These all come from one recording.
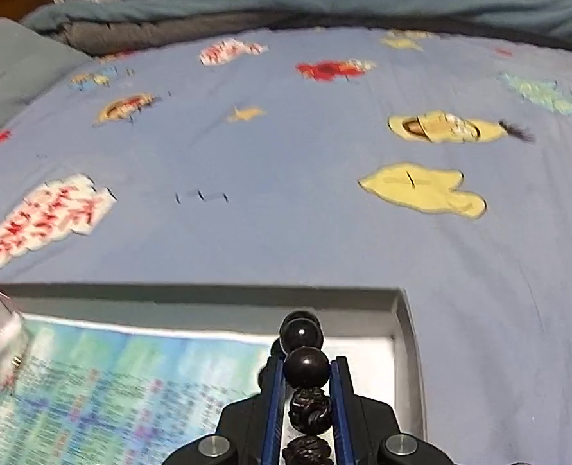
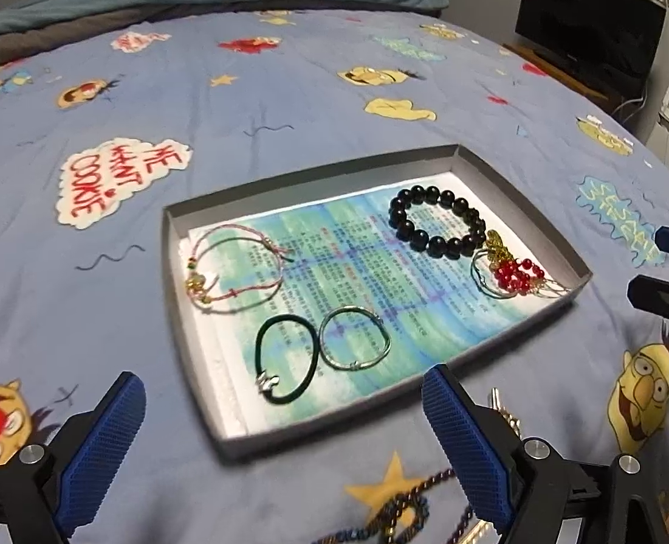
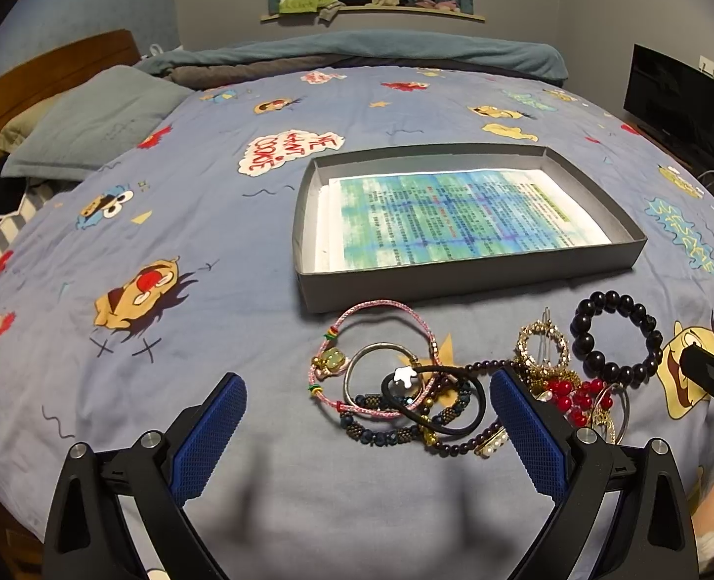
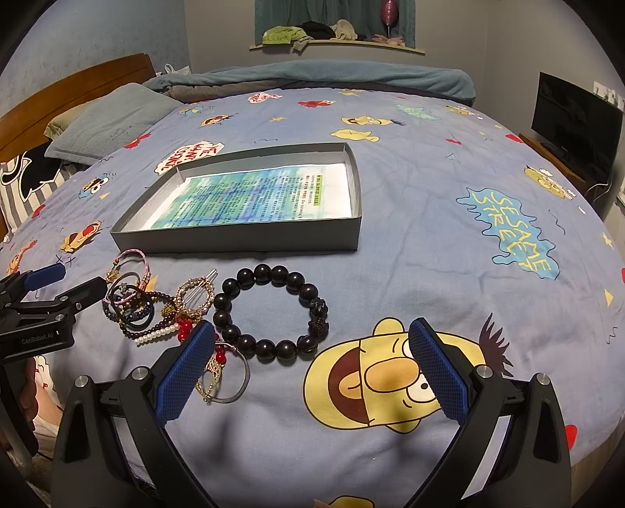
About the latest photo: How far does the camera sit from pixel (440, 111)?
About 0.639 m
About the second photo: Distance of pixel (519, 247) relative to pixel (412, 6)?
About 1.129 m
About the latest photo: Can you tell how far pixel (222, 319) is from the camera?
About 0.170 m
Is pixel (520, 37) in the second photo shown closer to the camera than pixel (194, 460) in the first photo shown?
No
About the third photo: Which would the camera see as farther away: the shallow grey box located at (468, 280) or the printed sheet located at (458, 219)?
The printed sheet
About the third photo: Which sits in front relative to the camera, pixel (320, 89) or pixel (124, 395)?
Pixel (124, 395)
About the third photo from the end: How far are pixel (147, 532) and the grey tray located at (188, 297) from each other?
About 0.158 m
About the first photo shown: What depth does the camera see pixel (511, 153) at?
About 0.334 m
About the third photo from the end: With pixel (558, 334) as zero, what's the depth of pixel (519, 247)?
About 0.059 m
